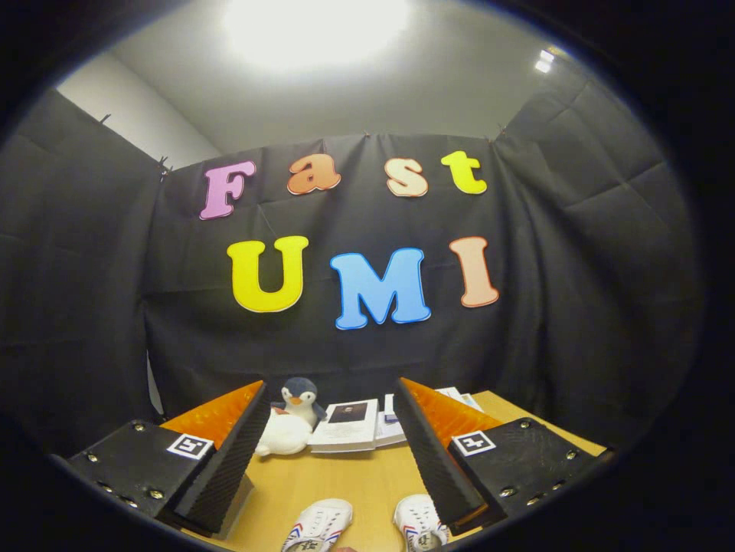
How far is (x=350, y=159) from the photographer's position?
1014mm

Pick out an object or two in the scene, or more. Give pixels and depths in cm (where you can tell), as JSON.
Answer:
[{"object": "plush penguin", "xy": [298, 399], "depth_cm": 58.4}, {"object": "booklets", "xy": [349, 425], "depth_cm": 52.7}, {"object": "bench", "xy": [325, 479]}]

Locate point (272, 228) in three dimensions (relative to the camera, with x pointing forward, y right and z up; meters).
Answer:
(0.941, -0.377, 0.221)

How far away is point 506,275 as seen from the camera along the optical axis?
90.7cm

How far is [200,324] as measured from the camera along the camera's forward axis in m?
0.833

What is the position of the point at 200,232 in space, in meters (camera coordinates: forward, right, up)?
(0.912, -0.723, 0.230)

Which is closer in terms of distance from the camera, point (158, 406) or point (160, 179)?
point (158, 406)

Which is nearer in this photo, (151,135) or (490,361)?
(490,361)

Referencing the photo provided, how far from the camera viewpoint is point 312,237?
938 mm

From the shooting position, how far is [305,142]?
1042 millimetres

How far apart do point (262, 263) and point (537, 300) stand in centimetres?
109.7

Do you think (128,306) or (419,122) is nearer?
(128,306)

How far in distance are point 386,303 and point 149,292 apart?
3.380ft

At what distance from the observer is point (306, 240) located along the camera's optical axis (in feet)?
3.063

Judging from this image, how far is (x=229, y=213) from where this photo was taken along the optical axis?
937 mm

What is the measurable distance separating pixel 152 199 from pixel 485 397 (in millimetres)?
1741

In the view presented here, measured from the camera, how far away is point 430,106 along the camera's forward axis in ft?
5.957

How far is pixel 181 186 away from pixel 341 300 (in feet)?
3.434
